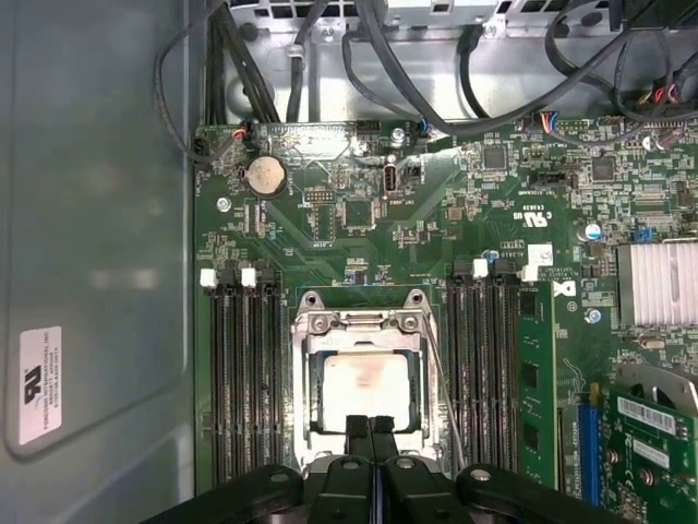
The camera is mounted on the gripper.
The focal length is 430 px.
range the cpu cover at <360, 324> to pixel <356, 83> (centimetres): 13
the cpu cover at <360, 324> z distance from camera (centimetres): 22
farther item, pixel <85, 475> vs pixel <688, 254>: pixel <688, 254>
